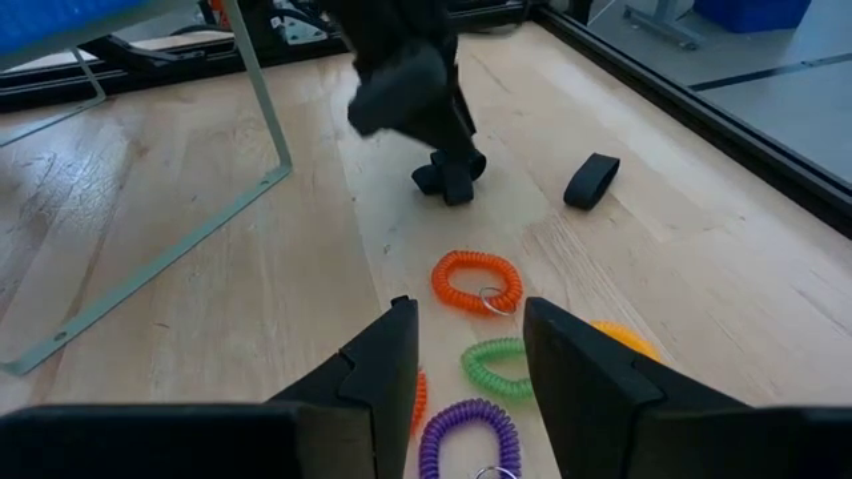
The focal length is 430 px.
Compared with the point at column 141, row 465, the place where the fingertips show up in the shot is higher.
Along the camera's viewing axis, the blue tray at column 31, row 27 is 7 in out.
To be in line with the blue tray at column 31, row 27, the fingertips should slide 7 in to the left.
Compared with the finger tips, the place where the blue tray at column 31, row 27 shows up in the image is higher.
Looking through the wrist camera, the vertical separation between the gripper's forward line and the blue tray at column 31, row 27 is 3 in up.
